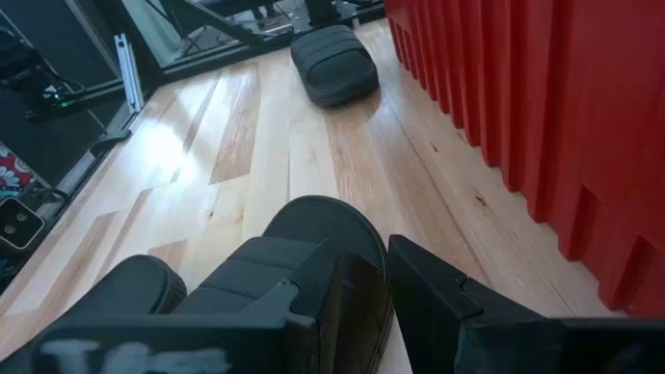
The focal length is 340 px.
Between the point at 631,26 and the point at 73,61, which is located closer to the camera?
the point at 631,26

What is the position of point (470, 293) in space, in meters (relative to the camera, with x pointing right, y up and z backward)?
(0.027, -0.021, -0.066)

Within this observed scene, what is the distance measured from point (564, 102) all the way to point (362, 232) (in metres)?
0.127

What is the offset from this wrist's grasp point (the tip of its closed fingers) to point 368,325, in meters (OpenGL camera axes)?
(0.007, -0.052, -0.064)

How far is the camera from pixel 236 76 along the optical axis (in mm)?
602

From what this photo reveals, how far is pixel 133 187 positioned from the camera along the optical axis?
0.396 m

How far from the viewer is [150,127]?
20.74 inches

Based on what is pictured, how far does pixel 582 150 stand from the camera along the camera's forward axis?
5.93 inches

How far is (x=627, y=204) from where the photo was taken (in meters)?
0.133

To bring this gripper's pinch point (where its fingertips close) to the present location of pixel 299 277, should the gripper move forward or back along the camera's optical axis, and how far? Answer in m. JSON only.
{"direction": "back", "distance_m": 0.036}

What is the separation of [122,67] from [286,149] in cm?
45.3

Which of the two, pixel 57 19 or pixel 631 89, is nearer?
pixel 631 89

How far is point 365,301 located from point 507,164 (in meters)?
0.140

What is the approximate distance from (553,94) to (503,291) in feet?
0.365

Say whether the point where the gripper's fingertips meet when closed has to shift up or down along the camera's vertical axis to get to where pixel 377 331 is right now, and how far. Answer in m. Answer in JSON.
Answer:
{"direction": "down", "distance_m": 0.058}

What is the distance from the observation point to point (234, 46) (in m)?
0.676

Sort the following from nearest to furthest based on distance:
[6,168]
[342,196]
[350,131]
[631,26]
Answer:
[631,26], [342,196], [350,131], [6,168]

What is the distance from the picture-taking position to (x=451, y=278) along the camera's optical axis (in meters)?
0.073

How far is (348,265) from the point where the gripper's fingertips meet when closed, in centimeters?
7.0

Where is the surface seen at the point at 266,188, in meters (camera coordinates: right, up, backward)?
(-0.066, 0.000, -0.329)

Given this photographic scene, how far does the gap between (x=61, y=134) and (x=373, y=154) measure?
306.1 centimetres

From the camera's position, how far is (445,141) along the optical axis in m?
0.312

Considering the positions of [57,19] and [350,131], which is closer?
[350,131]

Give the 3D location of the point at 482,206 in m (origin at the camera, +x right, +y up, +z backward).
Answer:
(0.109, -0.013, -0.245)

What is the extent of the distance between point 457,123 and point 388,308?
0.199m

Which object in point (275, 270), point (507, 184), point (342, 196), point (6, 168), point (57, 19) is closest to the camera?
point (275, 270)

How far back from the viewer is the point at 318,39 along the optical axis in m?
0.447
